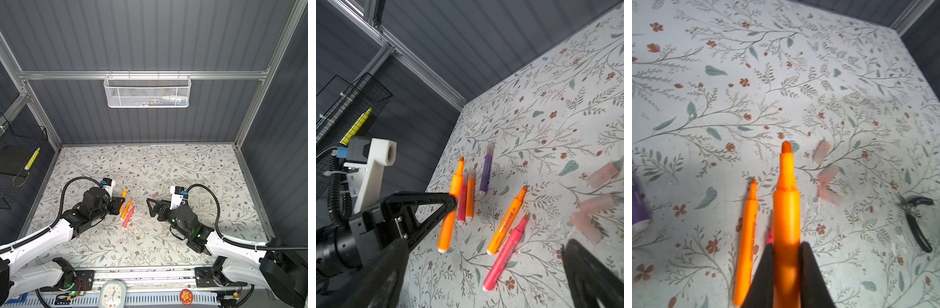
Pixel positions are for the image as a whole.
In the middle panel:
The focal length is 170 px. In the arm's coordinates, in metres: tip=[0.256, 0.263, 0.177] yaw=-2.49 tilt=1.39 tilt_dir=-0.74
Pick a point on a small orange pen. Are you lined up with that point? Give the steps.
Small orange pen: pixel (470, 199)
Where the gripper would land if lowered vertically: (604, 301)
Gap right in the image ≈ -0.198 m
Gap up in the image ≈ 0.195 m
Image right, in the arm's axes = (cos(yaw), sin(yaw)) = (cos(-2.49), sin(-2.49)) = (-0.795, -0.606)
Image up, in the arm's axes = (-sin(yaw), cos(yaw)) = (0.606, -0.795)
Move = gap right * image right + gap up * image up = -0.198 * (-0.795, -0.606) + 0.195 * (0.606, -0.795) = (0.276, -0.035) m
Goal = tip + move = (0.256, 0.263) + (0.276, -0.035) = (0.532, 0.228) m
Length of the move = sqrt(0.276^2 + (-0.035)^2) = 0.278 m
Lined up (within 0.02 m)? 0.278 >= 0.02, so no
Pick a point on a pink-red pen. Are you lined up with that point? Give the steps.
Pink-red pen: pixel (505, 253)
Where the gripper would land if lowered vertically: (604, 301)
Gap right in the image ≈ -0.111 m
Gap up in the image ≈ 0.066 m
Image right, in the arm's axes = (cos(yaw), sin(yaw)) = (cos(-2.49), sin(-2.49)) = (-0.795, -0.606)
Image up, in the arm's axes = (-sin(yaw), cos(yaw)) = (0.606, -0.795)
Move = gap right * image right + gap up * image up = -0.111 * (-0.795, -0.606) + 0.066 * (0.606, -0.795) = (0.128, 0.015) m
Goal = tip + move = (0.256, 0.263) + (0.128, 0.015) = (0.384, 0.278) m
Length of the move = sqrt(0.128^2 + 0.015^2) = 0.129 m
Lined up (within 0.02 m)? 0.129 >= 0.02, so no
